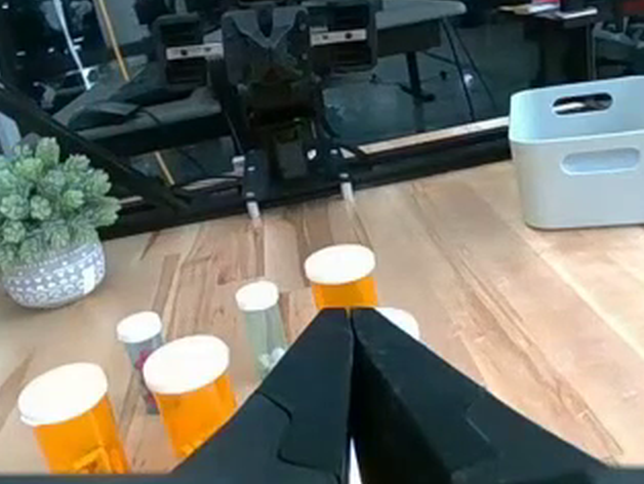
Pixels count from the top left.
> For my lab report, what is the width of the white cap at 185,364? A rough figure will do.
4 cm
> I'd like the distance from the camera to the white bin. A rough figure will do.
53 cm
